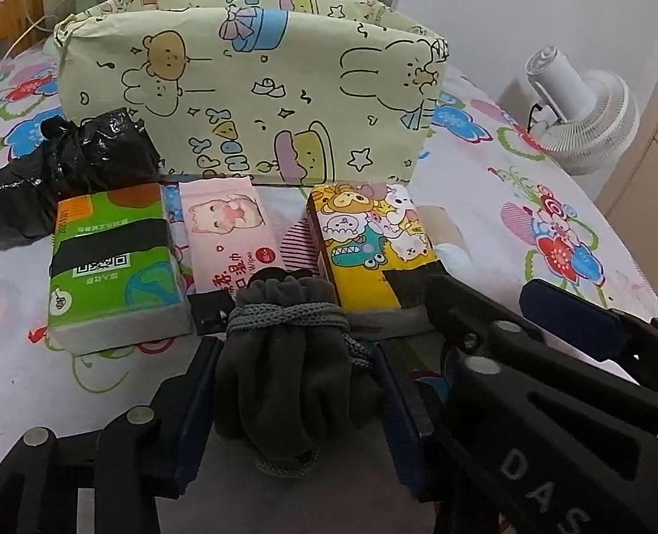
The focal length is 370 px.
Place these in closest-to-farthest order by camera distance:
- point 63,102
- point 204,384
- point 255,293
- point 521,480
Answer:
point 521,480, point 204,384, point 255,293, point 63,102

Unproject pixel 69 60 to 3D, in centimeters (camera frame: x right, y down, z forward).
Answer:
(-11.8, -9.6, 11.6)

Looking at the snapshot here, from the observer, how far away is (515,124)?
1.240ft

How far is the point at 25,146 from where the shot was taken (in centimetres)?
19.6

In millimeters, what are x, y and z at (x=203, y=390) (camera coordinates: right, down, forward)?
(-31, 31, 84)

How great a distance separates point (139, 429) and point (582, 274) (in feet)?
0.872

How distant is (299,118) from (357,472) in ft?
0.519

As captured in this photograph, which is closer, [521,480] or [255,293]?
[521,480]

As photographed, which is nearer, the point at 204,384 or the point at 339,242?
the point at 204,384

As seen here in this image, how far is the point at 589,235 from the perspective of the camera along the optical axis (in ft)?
0.813

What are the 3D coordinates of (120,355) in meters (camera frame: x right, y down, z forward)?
(-0.080, 0.035, 0.122)

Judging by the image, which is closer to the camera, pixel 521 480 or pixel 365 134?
pixel 521 480

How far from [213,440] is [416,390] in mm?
71

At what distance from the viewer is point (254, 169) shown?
0.191 metres

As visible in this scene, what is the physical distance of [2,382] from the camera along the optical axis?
0.098m

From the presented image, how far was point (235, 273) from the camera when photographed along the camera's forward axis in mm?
149

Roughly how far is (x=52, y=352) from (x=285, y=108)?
6.06 inches

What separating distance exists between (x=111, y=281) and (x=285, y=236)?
0.089 meters

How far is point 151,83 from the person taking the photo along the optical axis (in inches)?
5.49

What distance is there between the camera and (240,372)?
9.3 cm

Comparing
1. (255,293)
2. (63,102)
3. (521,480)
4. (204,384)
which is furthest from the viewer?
(63,102)

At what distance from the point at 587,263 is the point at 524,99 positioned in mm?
769

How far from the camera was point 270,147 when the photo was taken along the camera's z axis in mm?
181
